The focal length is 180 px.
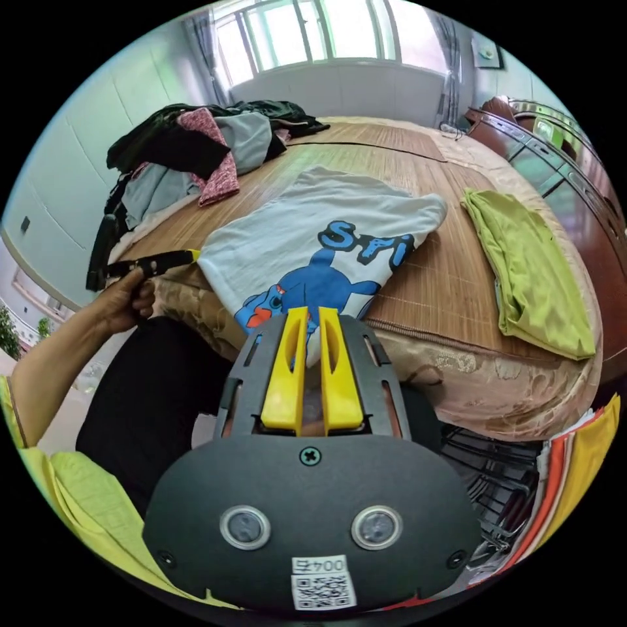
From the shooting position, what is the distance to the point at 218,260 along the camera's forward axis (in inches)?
10.96

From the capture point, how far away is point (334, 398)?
0.069m

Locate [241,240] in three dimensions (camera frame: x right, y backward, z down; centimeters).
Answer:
(-13.2, -29.3, -14.2)

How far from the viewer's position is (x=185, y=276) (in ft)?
0.995

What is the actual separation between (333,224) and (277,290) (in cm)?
14.9

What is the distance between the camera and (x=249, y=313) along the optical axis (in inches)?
9.26

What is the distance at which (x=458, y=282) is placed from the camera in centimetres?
23.2

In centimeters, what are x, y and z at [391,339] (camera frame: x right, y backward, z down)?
(9.2, -21.1, 2.4)

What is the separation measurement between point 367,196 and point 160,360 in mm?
492

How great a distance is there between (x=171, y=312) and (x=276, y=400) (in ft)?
1.289

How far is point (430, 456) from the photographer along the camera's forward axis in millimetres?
42

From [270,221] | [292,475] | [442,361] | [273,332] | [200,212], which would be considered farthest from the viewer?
[200,212]

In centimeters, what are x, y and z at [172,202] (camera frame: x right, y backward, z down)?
(-54.7, -48.3, -44.6)

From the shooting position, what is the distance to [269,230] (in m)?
0.295

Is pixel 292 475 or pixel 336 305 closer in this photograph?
pixel 292 475

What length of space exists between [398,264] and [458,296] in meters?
0.109

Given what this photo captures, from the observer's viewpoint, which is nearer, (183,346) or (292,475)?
(292,475)

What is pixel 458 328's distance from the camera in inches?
7.97

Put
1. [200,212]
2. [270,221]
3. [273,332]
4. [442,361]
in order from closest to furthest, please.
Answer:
[273,332] → [442,361] → [270,221] → [200,212]

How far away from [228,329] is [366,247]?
249 mm

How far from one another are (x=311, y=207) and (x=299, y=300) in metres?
0.207

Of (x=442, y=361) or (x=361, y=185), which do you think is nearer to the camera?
(x=442, y=361)

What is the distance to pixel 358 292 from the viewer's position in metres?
0.219
